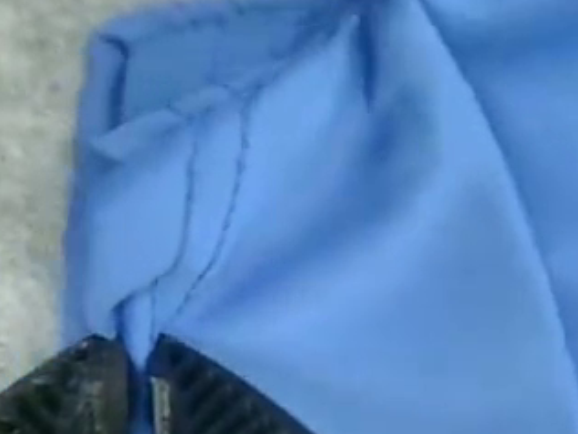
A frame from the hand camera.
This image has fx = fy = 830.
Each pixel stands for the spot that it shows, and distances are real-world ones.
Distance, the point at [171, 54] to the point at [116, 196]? About 2.1 cm.
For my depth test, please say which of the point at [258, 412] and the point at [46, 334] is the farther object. The point at [46, 334].
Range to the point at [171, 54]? About 11.2 cm.
